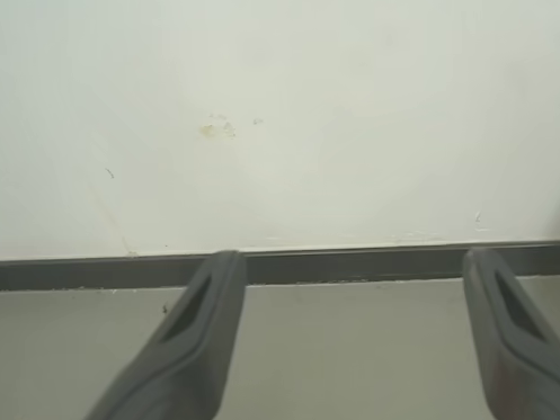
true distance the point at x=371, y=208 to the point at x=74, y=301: 0.388 m
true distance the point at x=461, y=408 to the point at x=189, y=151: 0.346 m
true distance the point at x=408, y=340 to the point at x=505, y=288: 0.462 m
